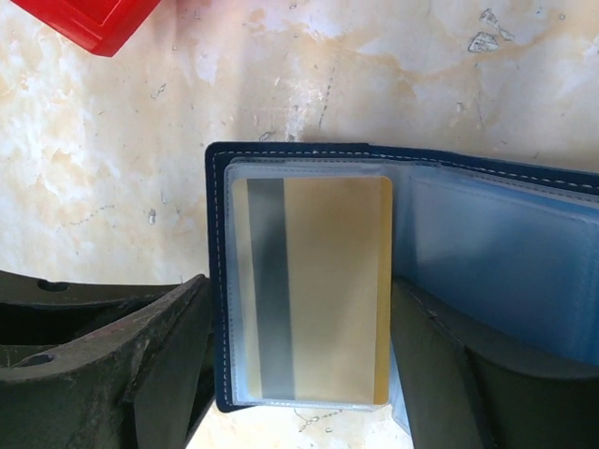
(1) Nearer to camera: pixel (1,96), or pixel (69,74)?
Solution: pixel (69,74)
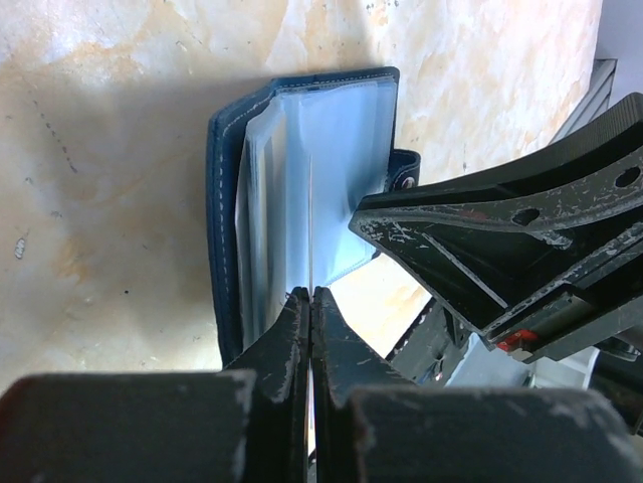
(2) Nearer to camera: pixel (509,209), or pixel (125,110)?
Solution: pixel (125,110)
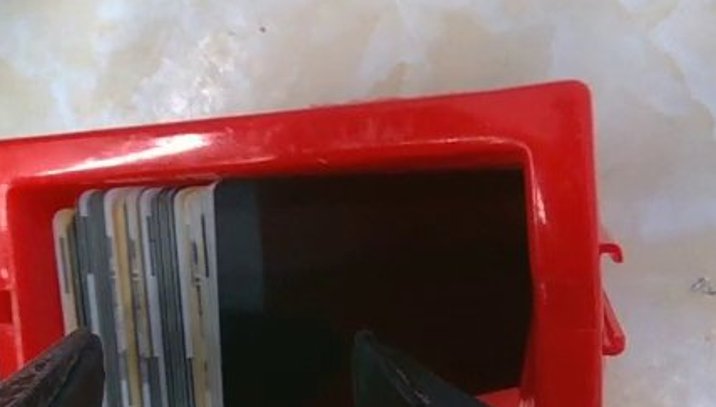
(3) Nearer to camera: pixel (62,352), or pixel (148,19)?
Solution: pixel (62,352)
